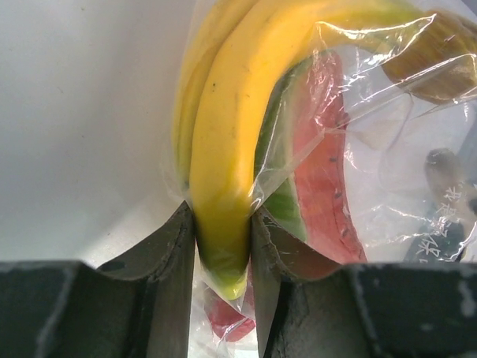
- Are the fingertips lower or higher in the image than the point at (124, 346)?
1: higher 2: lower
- 1
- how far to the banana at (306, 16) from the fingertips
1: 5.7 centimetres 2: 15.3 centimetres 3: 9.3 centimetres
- 3
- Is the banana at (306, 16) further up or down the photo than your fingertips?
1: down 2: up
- 2
